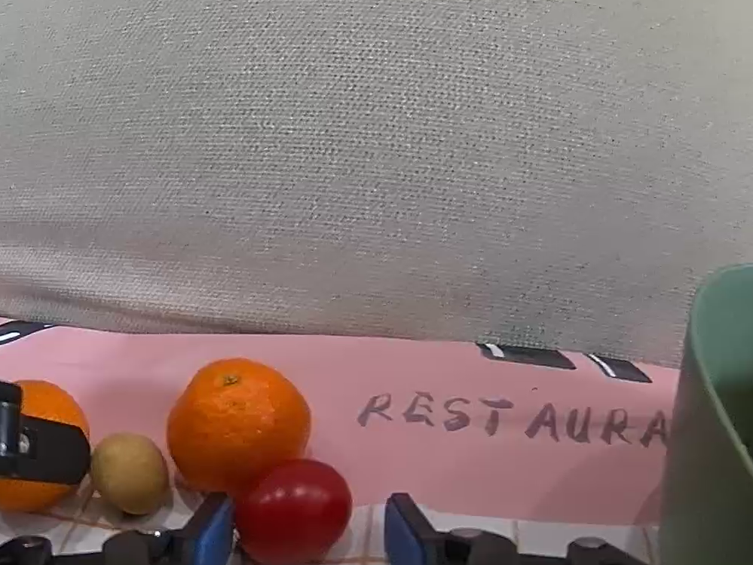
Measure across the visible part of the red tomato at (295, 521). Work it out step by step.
Physical size ≈ 3.1 cm
Edge pixels: (284, 461), (303, 564)
Apparent size = √((303 − 284)² + (564 − 461)²) = 105 px
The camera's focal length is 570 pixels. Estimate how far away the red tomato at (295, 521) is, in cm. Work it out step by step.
Distance from the camera = focal length × physical size / apparent size = 570 × 3.1 / 105 = 16.8 cm
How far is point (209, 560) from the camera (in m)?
0.103
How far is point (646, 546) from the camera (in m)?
0.159
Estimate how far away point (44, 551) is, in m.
0.085
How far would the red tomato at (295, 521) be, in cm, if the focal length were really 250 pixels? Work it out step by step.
Distance from the camera = focal length × physical size / apparent size = 250 × 3.1 / 105 = 7.4 cm
